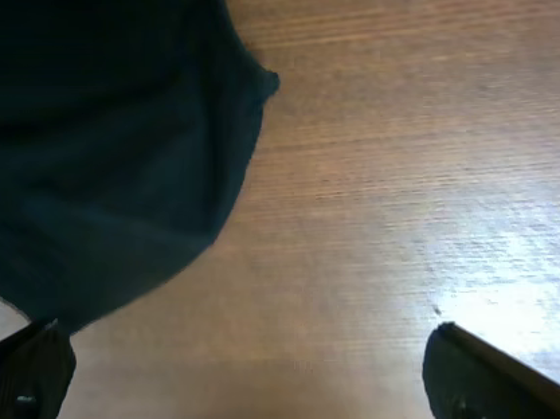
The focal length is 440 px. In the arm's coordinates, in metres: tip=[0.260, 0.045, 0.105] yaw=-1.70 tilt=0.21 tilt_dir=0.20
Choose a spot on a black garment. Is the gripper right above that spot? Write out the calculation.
Black garment: at (46, 86)
Going straight down, the gripper lands at: (265, 203)
Offset right in the image ≈ -0.102 m
Offset up in the image ≈ 0.053 m
Image right, in the arm's axes = (cos(yaw), sin(yaw)) = (cos(-1.70), sin(-1.70)) = (-0.129, -0.992)
Image up, in the arm's axes = (-sin(yaw), cos(yaw)) = (0.992, -0.129)
Move = offset right × image right + offset up × image up = -0.102 × (-0.129, -0.992) + 0.053 × (0.992, -0.129) = (0.066, 0.094) m
New position = tip + move = (0.260, 0.045) + (0.066, 0.094) = (0.326, 0.139) m
Distance to move = √(0.066² + 0.094²) = 0.115 m
Lined up (within 0.02 m)? 0.115 ≥ 0.02, so no
